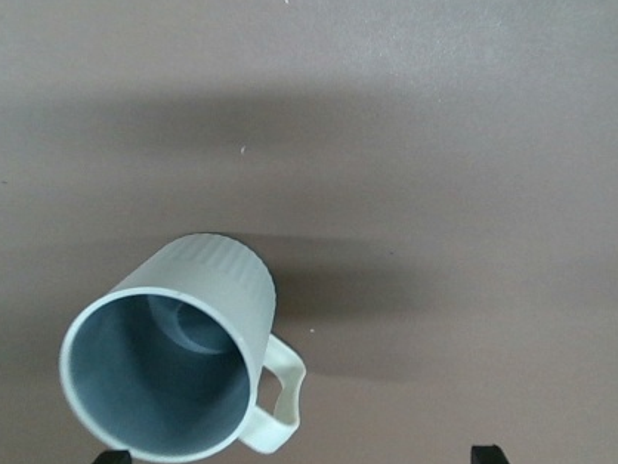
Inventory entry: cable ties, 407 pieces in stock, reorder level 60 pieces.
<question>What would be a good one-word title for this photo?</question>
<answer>Mug</answer>
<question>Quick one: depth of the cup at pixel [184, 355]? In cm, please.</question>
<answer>33.7 cm.</answer>
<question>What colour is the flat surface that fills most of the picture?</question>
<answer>Greyish brown</answer>
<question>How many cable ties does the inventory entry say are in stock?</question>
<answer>There are 407 pieces in stock.</answer>
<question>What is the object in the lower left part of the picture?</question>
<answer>It is a white mug with a handle.</answer>
